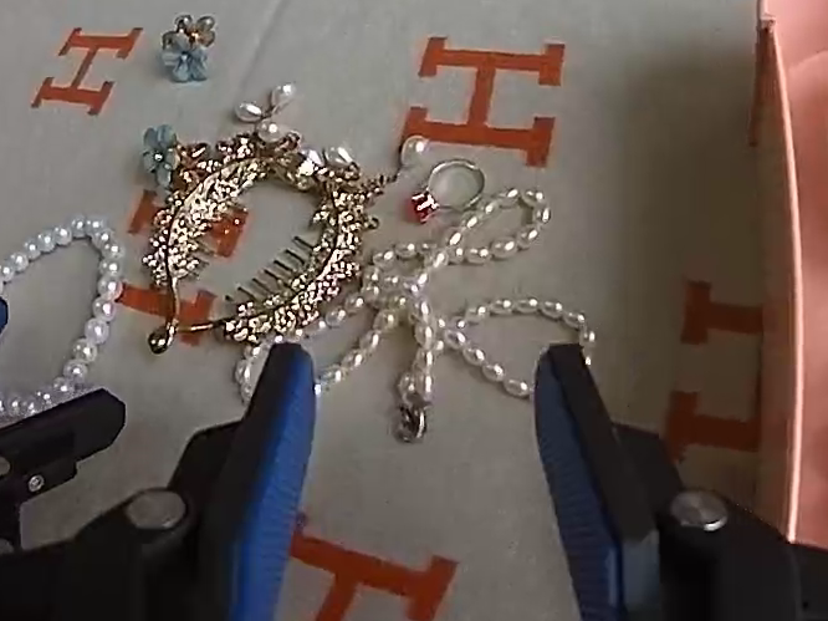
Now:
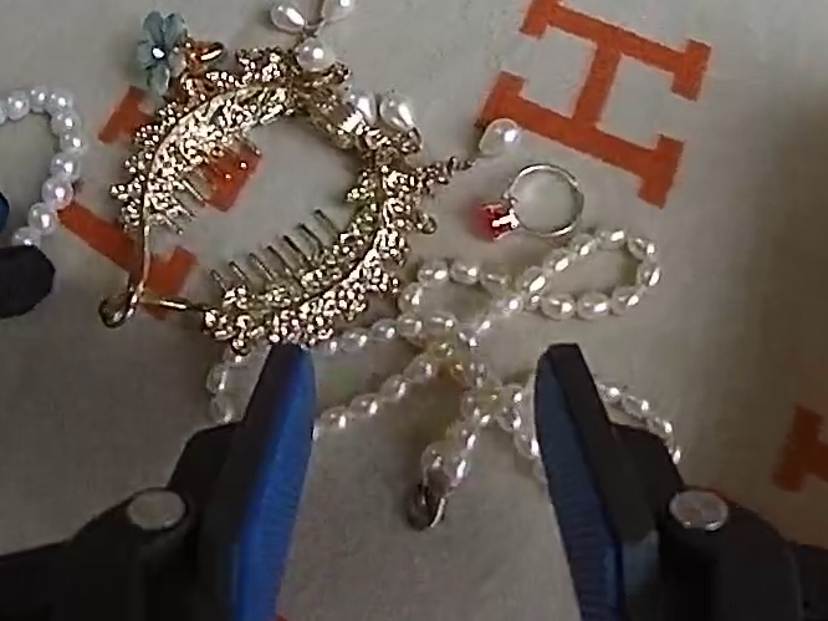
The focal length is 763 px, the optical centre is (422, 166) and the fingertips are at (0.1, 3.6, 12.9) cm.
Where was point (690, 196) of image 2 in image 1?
[565, 153]
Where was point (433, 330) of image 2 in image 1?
[386, 289]
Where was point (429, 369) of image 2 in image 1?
[391, 319]
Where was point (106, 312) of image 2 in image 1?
[153, 343]
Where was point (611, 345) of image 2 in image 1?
[526, 275]
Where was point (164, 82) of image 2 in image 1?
[167, 177]
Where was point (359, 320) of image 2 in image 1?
[336, 301]
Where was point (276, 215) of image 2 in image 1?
[266, 249]
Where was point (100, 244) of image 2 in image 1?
[143, 306]
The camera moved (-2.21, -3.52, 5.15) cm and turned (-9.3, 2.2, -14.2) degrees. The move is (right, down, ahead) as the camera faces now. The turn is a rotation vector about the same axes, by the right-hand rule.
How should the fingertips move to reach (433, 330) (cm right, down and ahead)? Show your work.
Same point in image 1: (386, 289)
Lens distortion: small
Corrected for the turn = (386, 289) rotated by (9.3, -2.2, 14.2) degrees = (344, 149)
Shift in y = 149 − 330 = -181 px
Pixels from centre = 149 − 166 = -17 px
Depth = (focal length × move down − pixels from centre × move ahead) ÷ shift = (763 × (-3.52) − (-17) × 5.15) ÷ (-181) = (-2685.76 − (-87.55)) ÷ (-181) = -2598.21 ÷ (-181) = 14.4 cm
Right of the camera = (x − centre x) × depth ÷ focal length = (433 − 422) × 14.4 ÷ 763 = 0.2 cm
Down from the camera = (y − centre y) × depth ÷ focal length = (330 − 166) × 14.4 ÷ 763 = 3.1 cm
From the fingertips = (right, down, depth) − fingertips = (0.2, 3.1, 14.4) − (0.1, 3.6, 12.9) = (0.1, -0.5, 1.5) cm
Between the fingers? no
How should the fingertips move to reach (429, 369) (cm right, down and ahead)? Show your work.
Same point in image 1: (391, 319)
Lens distortion: small
Corrected for the turn = (391, 319) rotated by (9.3, -2.2, 14.2) degrees = (342, 179)
Shift in y = 179 − 369 = -190 px
Pixels from centre = 179 − 166 = 13 px
Depth = (focal length × move down − pixels from centre × move ahead) ÷ shift = (763 × (-3.52) − 13 × 5.15) ÷ (-190) = (-2685.76 − 66.95) ÷ (-190) = -2752.71 ÷ (-190) = 14.5 cm
Right of the camera = (x − centre x) × depth ÷ focal length = (429 − 422) × 14.5 ÷ 763 = 0.1 cm
Down from the camera = (y − centre y) × depth ÷ focal length = (369 − 166) × 14.5 ÷ 763 = 3.9 cm
From the fingertips = (right, down, depth) − fingertips = (0.1, 3.9, 14.5) − (0.1, 3.6, 12.9) = (0.0, 0.3, 1.6) cm
Between the fingers? maybe
